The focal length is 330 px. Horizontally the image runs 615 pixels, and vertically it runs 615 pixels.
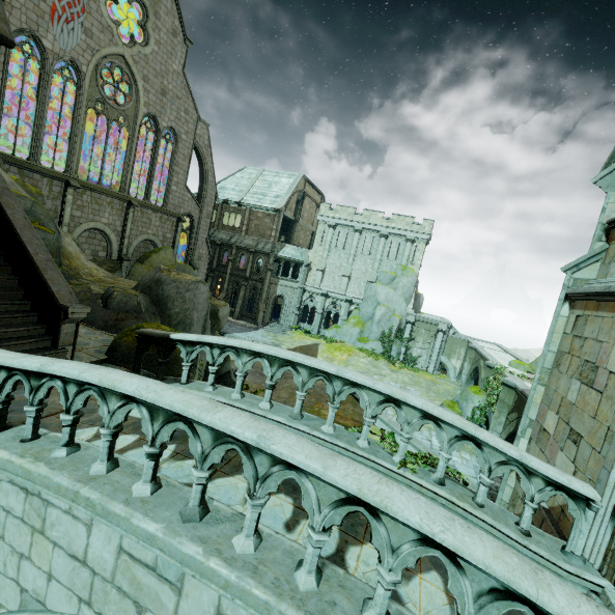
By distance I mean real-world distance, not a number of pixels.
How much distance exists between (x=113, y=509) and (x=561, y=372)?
29.3 feet

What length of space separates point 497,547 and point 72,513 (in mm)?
4499

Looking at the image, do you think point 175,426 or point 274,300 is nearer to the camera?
point 175,426

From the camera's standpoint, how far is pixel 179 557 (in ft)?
10.5

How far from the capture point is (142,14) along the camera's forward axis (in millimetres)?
23972

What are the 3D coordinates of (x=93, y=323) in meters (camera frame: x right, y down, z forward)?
(-7.16, 0.51, 11.06)

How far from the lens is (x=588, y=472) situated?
18.9 ft

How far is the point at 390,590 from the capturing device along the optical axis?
2.90 meters

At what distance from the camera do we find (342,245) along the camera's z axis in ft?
137

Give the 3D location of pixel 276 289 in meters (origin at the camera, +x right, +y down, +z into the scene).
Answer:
(-3.94, -2.26, 41.76)

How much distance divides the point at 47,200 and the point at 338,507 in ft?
85.5

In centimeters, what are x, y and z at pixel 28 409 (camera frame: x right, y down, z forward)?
(-366, 133, 433)

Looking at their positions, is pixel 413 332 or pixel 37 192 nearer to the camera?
pixel 37 192

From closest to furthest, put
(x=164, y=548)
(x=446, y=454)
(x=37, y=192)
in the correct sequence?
(x=164, y=548), (x=446, y=454), (x=37, y=192)

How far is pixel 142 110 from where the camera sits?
25602 mm

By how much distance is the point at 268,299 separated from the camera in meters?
41.6

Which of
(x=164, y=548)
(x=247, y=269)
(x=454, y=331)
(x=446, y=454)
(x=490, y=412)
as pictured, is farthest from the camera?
(x=247, y=269)

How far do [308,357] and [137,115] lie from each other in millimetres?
27960

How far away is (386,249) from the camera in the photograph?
3994cm

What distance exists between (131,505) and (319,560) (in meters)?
2.07

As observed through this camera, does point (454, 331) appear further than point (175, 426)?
Yes

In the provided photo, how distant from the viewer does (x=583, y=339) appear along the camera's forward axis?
7.10 metres

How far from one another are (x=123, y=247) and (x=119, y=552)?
27372mm
